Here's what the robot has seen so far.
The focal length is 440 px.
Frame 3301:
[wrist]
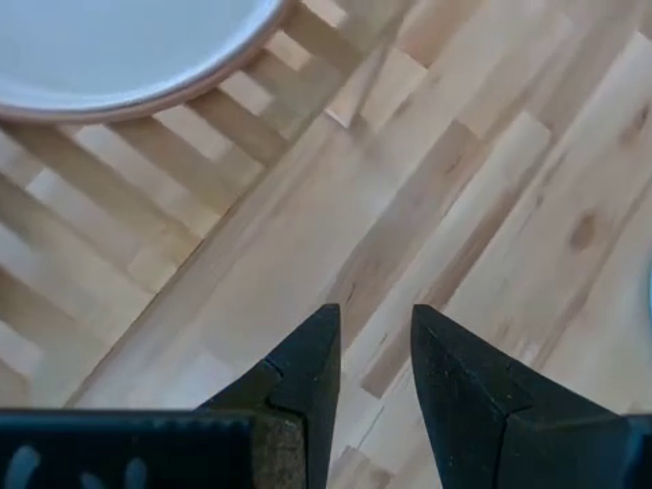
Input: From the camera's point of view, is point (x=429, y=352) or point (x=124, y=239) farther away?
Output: point (x=124, y=239)
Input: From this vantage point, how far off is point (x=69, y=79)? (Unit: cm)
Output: approx. 17.2 centimeters
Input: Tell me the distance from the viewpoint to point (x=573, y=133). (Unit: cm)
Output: approx. 39.3 centimeters
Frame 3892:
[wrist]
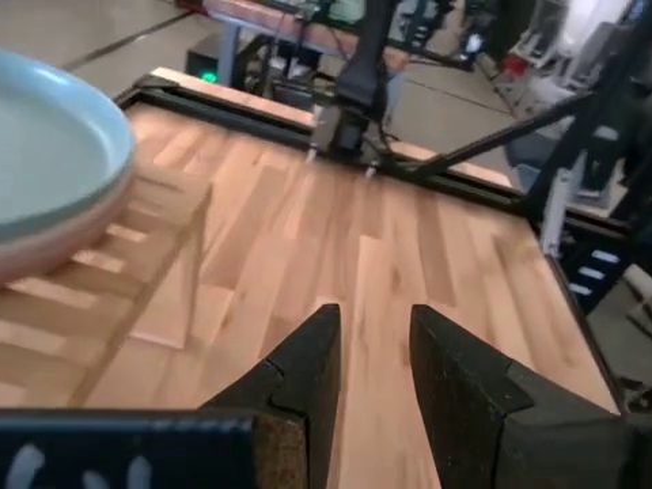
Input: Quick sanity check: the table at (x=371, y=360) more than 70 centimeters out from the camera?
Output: no
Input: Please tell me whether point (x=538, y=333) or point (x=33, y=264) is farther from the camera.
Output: point (x=538, y=333)
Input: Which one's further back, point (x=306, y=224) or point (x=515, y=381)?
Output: point (x=306, y=224)
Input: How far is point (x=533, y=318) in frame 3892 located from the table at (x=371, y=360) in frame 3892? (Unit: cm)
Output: approx. 26.3 centimeters
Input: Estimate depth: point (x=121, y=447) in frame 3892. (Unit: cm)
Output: approx. 3.6 centimeters
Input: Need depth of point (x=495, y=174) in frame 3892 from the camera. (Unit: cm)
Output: approx. 91.6 centimeters
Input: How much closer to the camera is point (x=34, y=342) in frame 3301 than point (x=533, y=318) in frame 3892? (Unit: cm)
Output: 40.8 centimeters
